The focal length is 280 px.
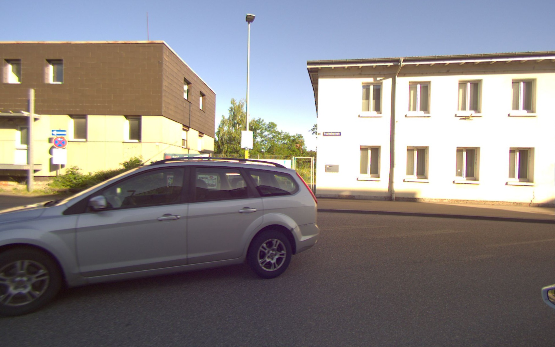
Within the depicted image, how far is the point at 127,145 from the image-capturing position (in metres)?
14.9

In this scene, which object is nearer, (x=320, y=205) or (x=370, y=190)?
(x=320, y=205)

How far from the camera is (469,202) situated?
42.0ft

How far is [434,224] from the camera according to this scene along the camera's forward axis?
8.01m

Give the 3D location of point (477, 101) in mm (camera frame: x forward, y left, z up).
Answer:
(13116, -9143, 3300)

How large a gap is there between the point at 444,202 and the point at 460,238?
6947 mm

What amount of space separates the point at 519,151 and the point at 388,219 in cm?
966

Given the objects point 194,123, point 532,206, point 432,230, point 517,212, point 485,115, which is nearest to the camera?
point 432,230

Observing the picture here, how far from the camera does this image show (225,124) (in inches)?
1945

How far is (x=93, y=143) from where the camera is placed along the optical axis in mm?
14957

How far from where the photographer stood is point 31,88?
14421 millimetres

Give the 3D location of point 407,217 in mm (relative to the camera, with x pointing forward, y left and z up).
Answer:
(9148, -4110, -1299)

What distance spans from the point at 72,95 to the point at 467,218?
1863 centimetres

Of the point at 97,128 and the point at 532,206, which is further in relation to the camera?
the point at 97,128

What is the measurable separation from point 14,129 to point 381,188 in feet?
63.7

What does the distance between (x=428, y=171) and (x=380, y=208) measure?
5.21 m

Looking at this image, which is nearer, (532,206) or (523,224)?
(523,224)

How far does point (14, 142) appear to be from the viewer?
599 inches

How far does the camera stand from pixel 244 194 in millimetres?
3814

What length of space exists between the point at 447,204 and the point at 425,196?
5.04 ft

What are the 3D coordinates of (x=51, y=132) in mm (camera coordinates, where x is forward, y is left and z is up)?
(14529, 11670, 2124)

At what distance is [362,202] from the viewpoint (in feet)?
38.7

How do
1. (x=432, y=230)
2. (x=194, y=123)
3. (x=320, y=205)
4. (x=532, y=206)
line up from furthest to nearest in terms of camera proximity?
(x=194, y=123)
(x=532, y=206)
(x=432, y=230)
(x=320, y=205)
